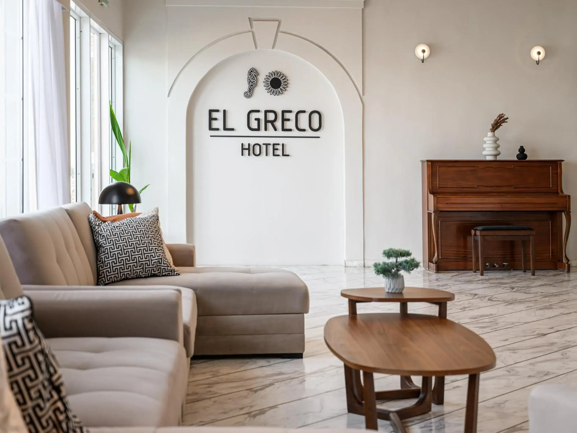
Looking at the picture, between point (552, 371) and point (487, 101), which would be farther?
point (487, 101)

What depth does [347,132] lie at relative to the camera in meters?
6.81

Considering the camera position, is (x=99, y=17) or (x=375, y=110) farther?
(x=375, y=110)

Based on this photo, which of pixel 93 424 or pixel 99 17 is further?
pixel 99 17

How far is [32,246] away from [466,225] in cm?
507

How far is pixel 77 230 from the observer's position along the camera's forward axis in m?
3.17

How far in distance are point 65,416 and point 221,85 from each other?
235 inches

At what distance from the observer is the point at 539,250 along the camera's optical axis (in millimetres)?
6671

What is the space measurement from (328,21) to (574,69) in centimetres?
285

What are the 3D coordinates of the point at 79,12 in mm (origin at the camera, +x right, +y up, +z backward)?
(-1837, 1798, -5274)

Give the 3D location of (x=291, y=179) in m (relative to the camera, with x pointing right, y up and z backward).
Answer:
(0.04, 0.42, -6.88)

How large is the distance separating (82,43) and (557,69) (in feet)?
16.9

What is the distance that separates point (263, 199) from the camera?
6.86 m

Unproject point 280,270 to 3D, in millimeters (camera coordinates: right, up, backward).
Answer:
(-50, -334, -3711)

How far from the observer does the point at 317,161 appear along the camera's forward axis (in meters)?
6.89

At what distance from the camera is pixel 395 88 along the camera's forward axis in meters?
6.83

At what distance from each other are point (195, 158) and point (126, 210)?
37.8 inches

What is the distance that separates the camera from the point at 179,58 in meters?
6.66

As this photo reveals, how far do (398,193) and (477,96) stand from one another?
55.8 inches

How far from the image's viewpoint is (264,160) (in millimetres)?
6848

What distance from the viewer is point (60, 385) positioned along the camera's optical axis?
3.81ft

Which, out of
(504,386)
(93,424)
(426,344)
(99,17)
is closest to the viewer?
(93,424)

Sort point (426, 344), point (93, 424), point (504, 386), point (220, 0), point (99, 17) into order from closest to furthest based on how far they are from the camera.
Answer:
1. point (93, 424)
2. point (426, 344)
3. point (504, 386)
4. point (99, 17)
5. point (220, 0)
